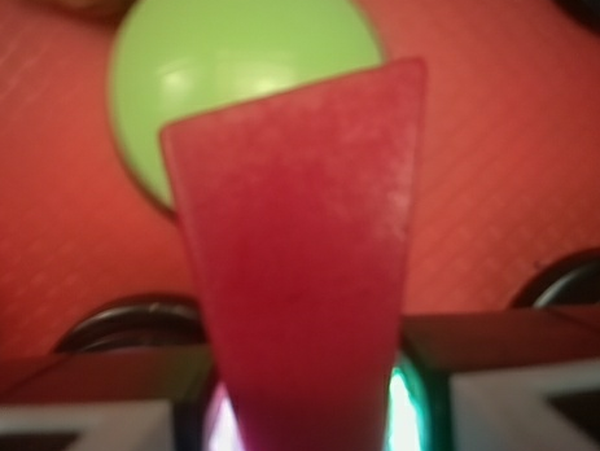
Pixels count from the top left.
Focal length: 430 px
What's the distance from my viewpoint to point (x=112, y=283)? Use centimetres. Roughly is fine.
Its depth is about 15 cm.

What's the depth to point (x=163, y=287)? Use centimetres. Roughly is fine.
Estimated at 15 cm.

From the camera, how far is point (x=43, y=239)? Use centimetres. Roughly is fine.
Somewhere near 15 cm.

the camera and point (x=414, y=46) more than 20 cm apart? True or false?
false

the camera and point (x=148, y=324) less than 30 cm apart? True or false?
true

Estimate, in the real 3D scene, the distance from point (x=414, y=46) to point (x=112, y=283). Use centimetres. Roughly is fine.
They're about 13 cm apart.

